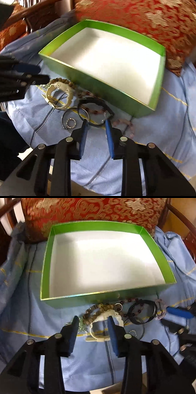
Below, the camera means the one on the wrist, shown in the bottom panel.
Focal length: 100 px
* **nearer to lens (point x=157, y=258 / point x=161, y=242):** point x=157, y=258
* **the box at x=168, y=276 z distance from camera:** 184 mm
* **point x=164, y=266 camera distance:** 193 mm
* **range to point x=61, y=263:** 221 mm
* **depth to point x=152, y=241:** 209 mm
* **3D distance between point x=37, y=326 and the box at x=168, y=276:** 323 mm
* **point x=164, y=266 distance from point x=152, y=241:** 83 mm
